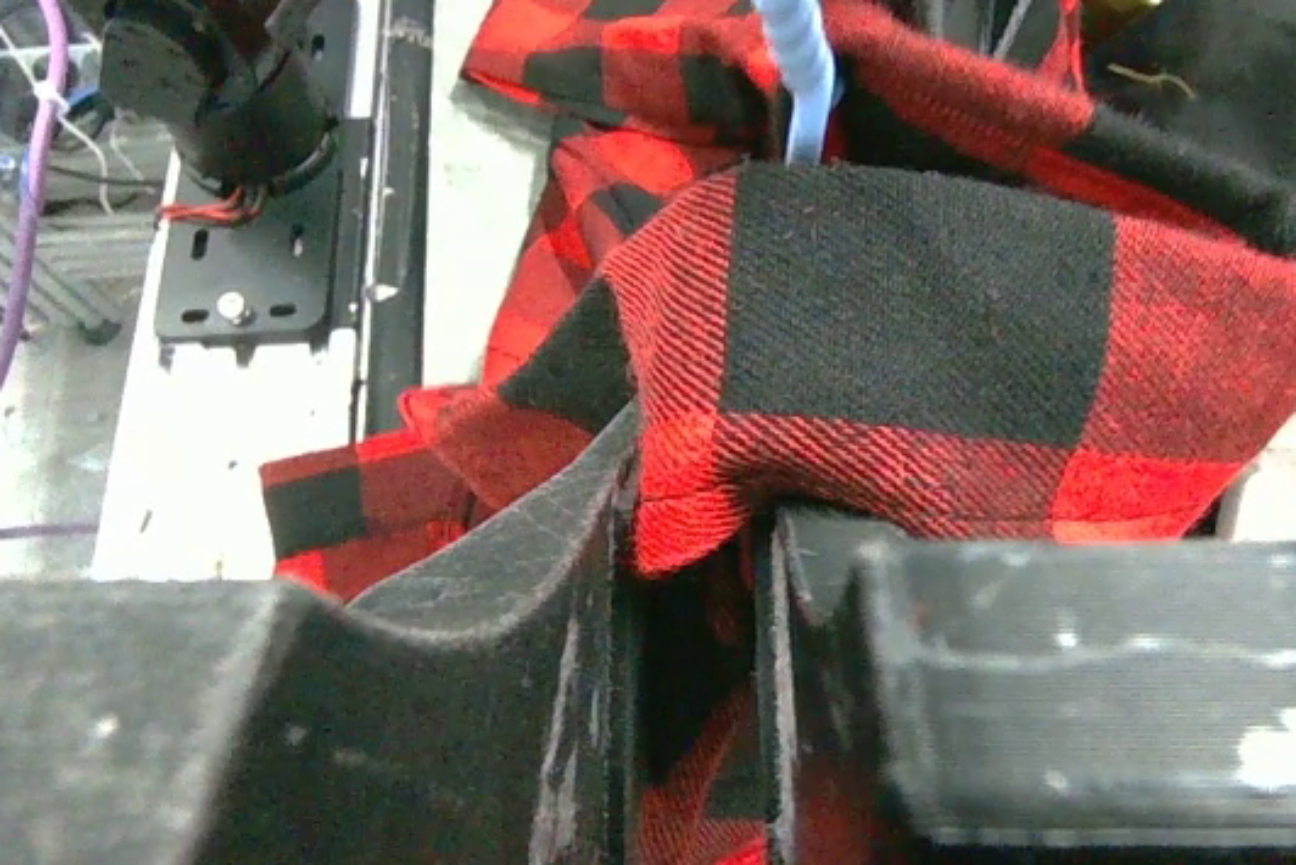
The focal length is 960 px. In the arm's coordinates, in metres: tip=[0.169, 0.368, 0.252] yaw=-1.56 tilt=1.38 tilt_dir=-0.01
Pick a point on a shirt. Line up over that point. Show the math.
Shirt: at (926, 335)
Where the gripper would land: (729, 408)
Error right in the picture ≈ 0.016 m
Error up in the picture ≈ -0.014 m (measured parallel to the ground, though from here the point appears above the landing spot)
Picture right, in the arm's axes = (cos(yaw), sin(yaw)) = (cos(-1.56), sin(-1.56)) = (0.011, -1.000)
Picture up, in the arm's axes = (-sin(yaw), cos(yaw)) = (1.000, 0.011)
Move = error right × picture right + error up × picture up = 0.016 × (0.011, -1.000) + (-0.014) × (1.000, 0.011) = (-0.014, -0.016) m
Target = tip + move = (0.169, 0.368) + (-0.014, -0.016) = (0.155, 0.352) m
Distance to move = √((-0.014)² + (-0.016)²) = 0.021 m
Lined up before the move (within 0.02 m)? 0.021 ≥ 0.02, so no
